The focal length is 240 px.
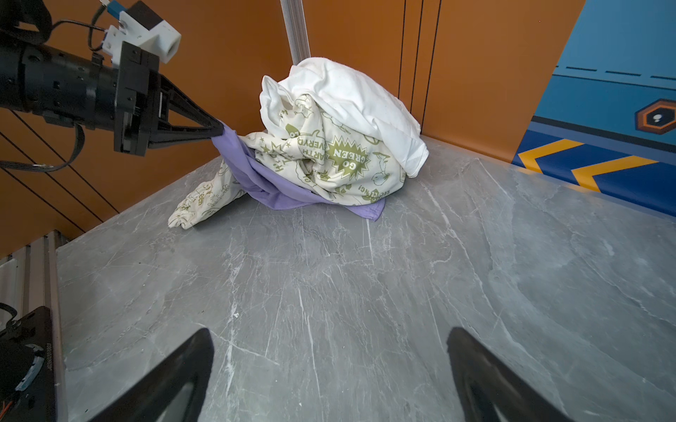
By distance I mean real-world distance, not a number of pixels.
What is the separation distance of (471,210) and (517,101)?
0.213 meters

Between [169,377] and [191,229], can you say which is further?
[191,229]

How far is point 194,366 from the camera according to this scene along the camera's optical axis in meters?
0.082

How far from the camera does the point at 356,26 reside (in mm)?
570

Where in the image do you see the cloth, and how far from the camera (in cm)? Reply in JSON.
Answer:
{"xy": [270, 186], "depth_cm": 38.4}

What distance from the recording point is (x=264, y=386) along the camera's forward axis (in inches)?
10.58

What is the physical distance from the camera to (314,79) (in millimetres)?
347

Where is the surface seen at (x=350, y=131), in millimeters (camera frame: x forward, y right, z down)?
(347, 30, -99)

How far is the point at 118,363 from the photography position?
1.008 ft

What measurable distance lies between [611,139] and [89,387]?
0.800 metres

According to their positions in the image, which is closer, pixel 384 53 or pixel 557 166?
pixel 557 166

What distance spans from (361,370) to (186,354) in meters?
0.242

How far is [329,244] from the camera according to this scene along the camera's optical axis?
1.270ft

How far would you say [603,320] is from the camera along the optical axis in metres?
0.267

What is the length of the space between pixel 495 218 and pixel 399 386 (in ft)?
0.916

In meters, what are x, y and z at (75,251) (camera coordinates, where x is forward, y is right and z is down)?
(0.457, -0.490, 0.087)

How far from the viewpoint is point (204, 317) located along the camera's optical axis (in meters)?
0.333

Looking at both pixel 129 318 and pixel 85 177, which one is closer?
pixel 129 318
